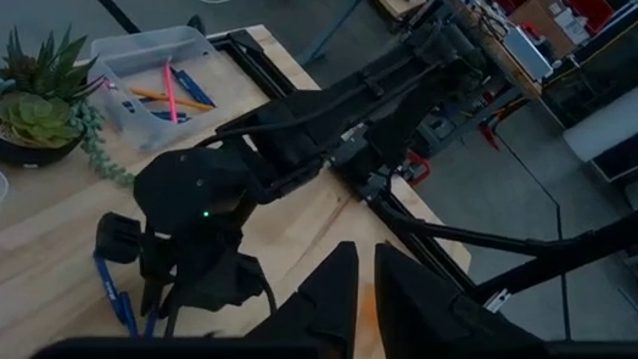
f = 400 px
Would the point at [494, 230] be farther from the viewpoint than the point at [602, 292]? Write 1 for yes and 0 for no. 0
Tell me the distance between the camera and the point at [134, 286]. In centimetres, please. No need to be exact. Leave out the unit. 45
Check whether the point at [493, 201] lies at a greater depth than the point at [532, 190]. Write 1 for yes and 0 for no. 0
What distance is there between the point at [521, 115] and the point at [134, 286]? In centimetres, please. No need to be exact. Leave out the unit. 627
i need the depth for the point at [521, 115]
In centimetres, please. No need to be exact. Leave out the unit. 573
